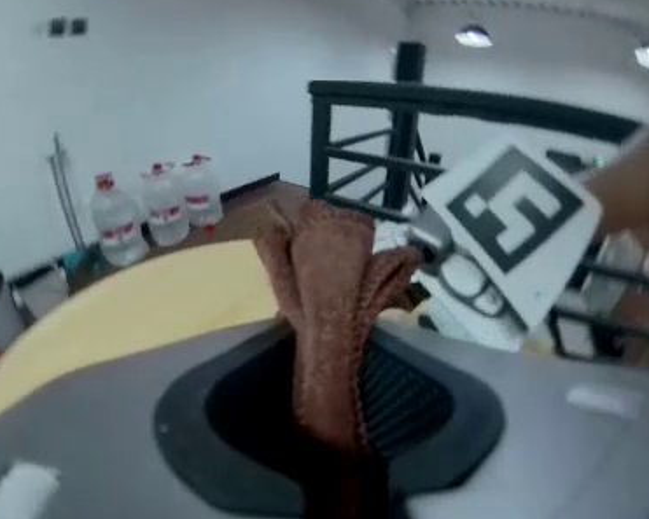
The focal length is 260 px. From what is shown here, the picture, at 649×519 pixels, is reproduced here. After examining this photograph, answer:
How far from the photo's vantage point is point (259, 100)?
1741mm

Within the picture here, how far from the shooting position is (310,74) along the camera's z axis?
2.01 meters

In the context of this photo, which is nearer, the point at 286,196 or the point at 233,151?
the point at 233,151

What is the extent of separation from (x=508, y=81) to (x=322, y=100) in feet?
14.70

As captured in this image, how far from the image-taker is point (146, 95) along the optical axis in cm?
112.2

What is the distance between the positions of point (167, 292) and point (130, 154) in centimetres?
139.4

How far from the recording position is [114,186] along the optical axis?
1187 millimetres

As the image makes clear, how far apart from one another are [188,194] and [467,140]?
405.3 cm

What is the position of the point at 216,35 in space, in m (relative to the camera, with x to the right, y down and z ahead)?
(-0.726, -1.418, 1.230)

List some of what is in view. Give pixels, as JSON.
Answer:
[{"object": "brown cloth", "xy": [327, 303]}]

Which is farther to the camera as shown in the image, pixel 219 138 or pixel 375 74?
pixel 375 74

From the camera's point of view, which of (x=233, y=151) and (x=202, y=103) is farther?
(x=233, y=151)

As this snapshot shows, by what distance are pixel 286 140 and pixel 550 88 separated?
4.28 meters

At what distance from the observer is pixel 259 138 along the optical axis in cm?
190.8

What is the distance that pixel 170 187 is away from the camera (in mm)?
1405

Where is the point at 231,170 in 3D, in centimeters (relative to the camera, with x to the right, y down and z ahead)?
(-70.5, -65.0, 183.2)

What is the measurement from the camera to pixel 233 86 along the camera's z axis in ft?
4.99

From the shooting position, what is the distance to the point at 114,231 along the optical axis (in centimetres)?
120.7
